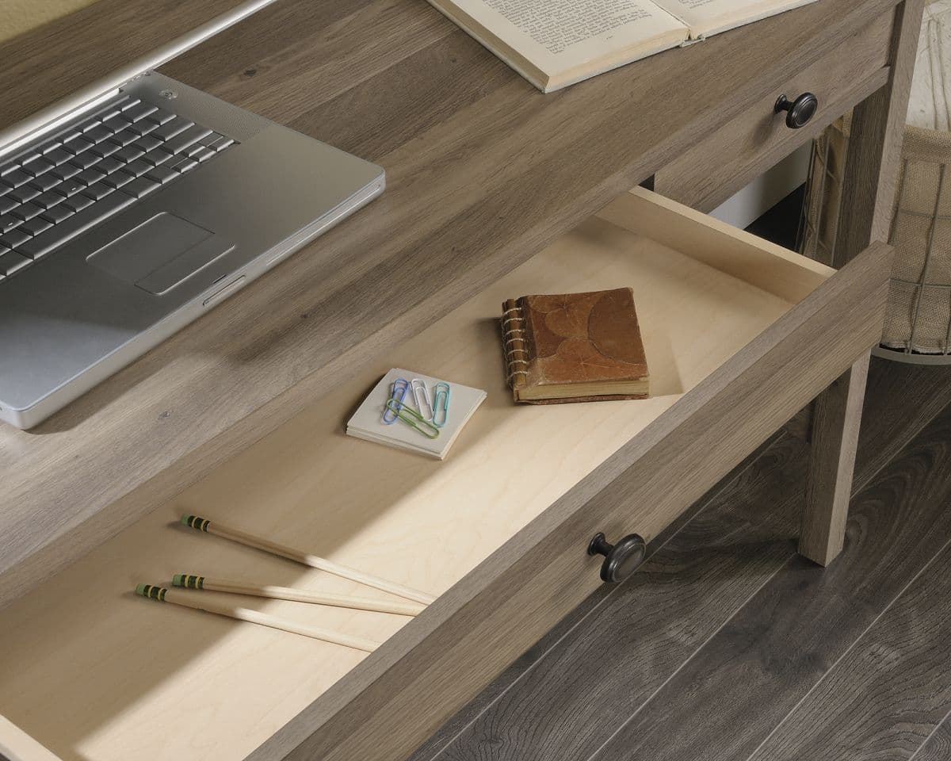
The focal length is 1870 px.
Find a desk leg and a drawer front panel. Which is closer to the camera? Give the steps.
Desk leg: pixel (833, 464), depth: about 161.2 cm
Drawer front panel: pixel (770, 128), depth: about 132.9 cm
Compare the depths: 132.9 < 161.2
Answer: drawer front panel
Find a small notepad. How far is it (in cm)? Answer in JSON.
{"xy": [403, 432], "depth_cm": 131.8}
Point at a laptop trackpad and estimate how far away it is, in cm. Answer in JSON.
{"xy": [161, 253], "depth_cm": 110.8}
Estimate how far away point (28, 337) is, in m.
1.059
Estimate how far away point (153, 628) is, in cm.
120.0
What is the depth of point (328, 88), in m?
1.252
